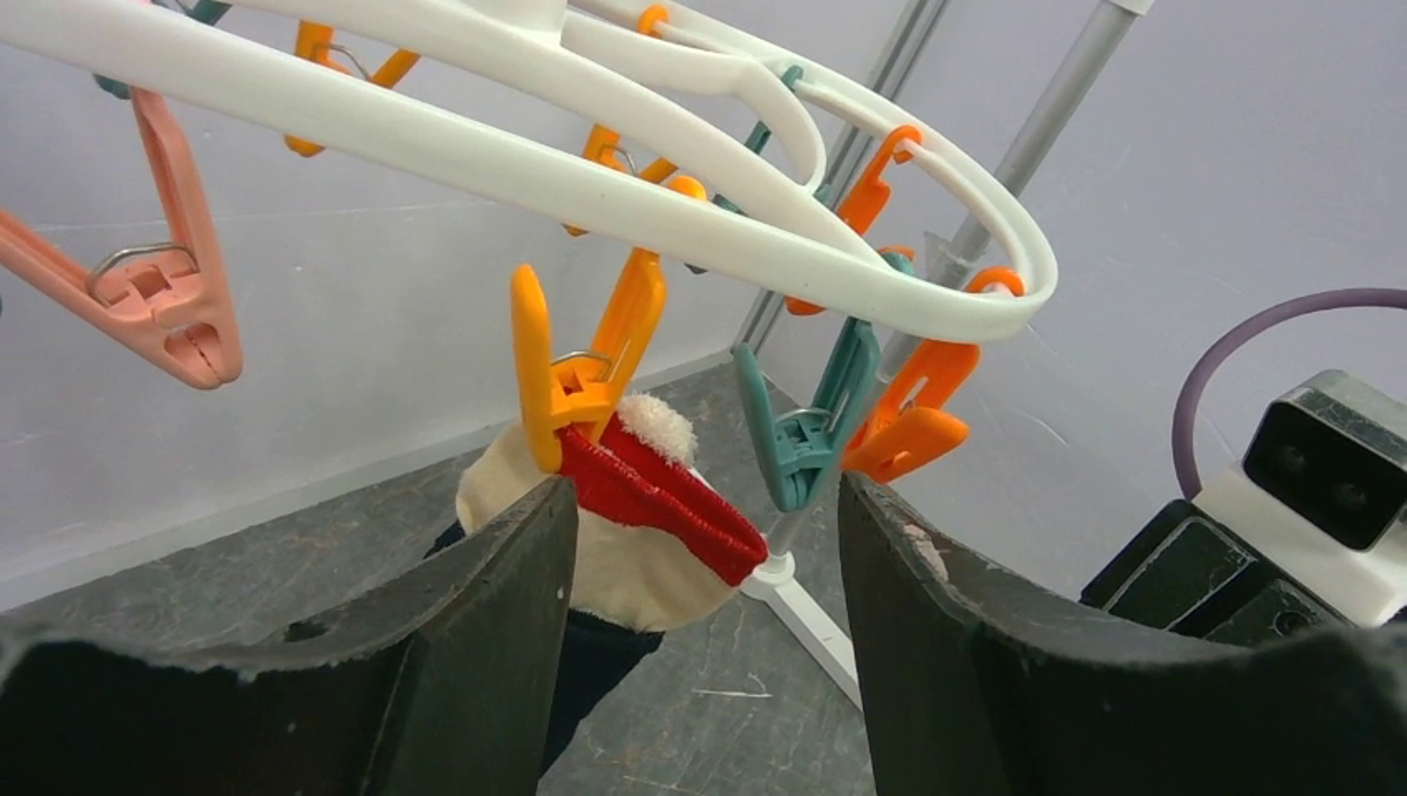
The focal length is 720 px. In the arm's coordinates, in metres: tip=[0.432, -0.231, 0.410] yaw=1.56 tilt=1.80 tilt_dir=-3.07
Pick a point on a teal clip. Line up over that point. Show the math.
Teal clip: at (815, 430)
Spot straight below the gripper: below the picture
Gap right in the picture ~ 0.030 m
Gap up in the picture ~ 0.032 m
Picture right, in the arm's axes = (cos(yaw), sin(yaw)) = (cos(1.56), sin(1.56)) = (0.011, 1.000)
Picture up, in the arm's axes = (-sin(yaw), cos(yaw)) = (-1.000, 0.011)
Move = gap right * picture right + gap up * picture up = 0.030 * (0.011, 1.000) + 0.032 * (-1.000, 0.011) = (-0.032, 0.030) m
Target = tip + move = (0.432, -0.231) + (-0.032, 0.030) = (0.400, -0.201) m
Length of the move = sqrt((-0.032)**2 + 0.030**2) = 0.044 m
Already lined up (within 0.02 m)? 0.044 >= 0.02, so no
